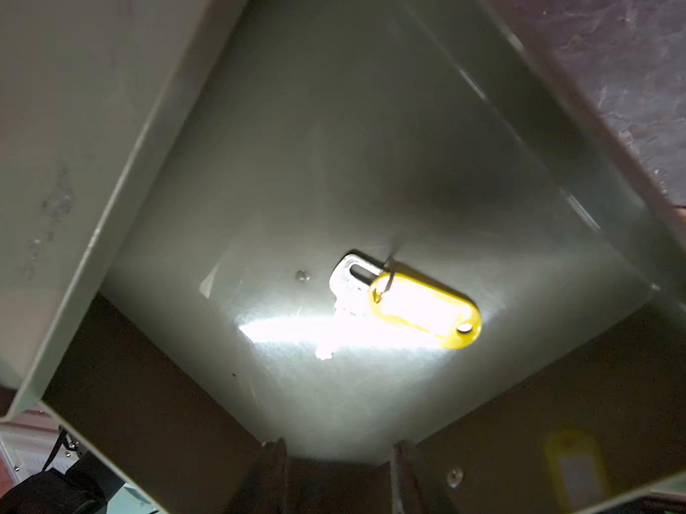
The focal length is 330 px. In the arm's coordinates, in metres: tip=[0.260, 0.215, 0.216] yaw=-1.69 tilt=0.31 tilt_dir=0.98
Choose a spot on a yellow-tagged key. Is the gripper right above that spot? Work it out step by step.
Yellow-tagged key: pixel (407, 301)
Going straight down, the gripper lands at: (375, 343)
Offset right in the image ≈ 0.013 m
Offset up in the image ≈ 0.023 m
Image right, in the arm's axes = (cos(yaw), sin(yaw)) = (cos(-1.69), sin(-1.69)) = (-0.119, -0.993)
Image up, in the arm's axes = (-sin(yaw), cos(yaw)) = (0.993, -0.119)
Move = offset right × image right + offset up × image up = 0.013 × (-0.119, -0.993) + 0.023 × (0.993, -0.119) = (0.021, -0.016) m
New position = tip + move = (0.260, 0.215) + (0.021, -0.016) = (0.281, 0.199) m
Distance to move = √(0.021² + (-0.016)²) = 0.026 m
Lined up (within 0.02 m)? 0.026 ≥ 0.02, so no
